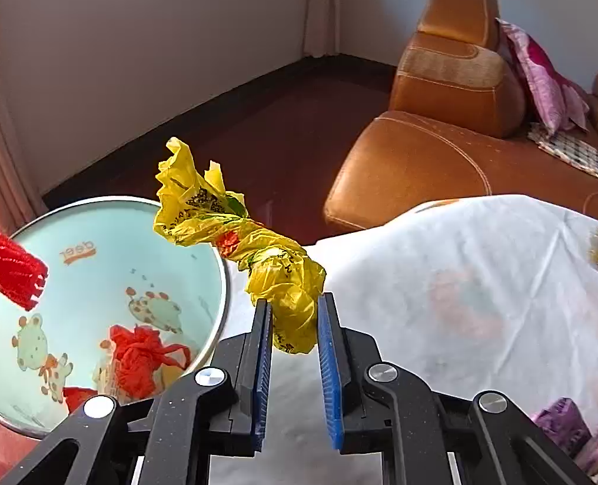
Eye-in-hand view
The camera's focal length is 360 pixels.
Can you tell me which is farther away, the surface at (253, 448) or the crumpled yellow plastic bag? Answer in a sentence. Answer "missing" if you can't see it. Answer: The crumpled yellow plastic bag is farther.
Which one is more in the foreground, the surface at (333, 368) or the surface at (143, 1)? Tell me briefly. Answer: Going with the surface at (333, 368).
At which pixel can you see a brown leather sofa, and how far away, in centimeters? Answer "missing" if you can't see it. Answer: (441, 147), 86 centimetres
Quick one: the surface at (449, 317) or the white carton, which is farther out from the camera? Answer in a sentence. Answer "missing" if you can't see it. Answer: missing
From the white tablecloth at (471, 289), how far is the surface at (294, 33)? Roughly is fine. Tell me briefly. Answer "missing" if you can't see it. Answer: roughly 229 centimetres
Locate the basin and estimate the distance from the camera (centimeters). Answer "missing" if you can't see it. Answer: (176, 266), 32 centimetres
